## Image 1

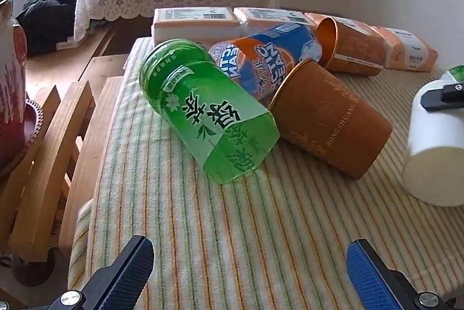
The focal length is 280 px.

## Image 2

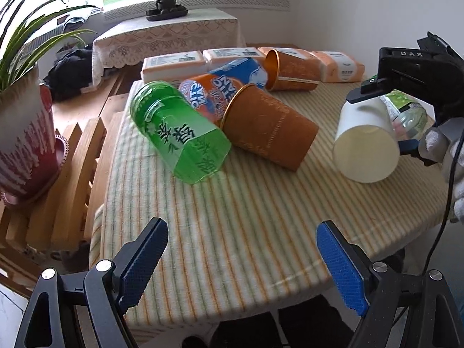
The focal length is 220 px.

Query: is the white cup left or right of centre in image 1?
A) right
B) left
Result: A) right
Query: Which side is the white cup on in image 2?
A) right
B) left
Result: A) right
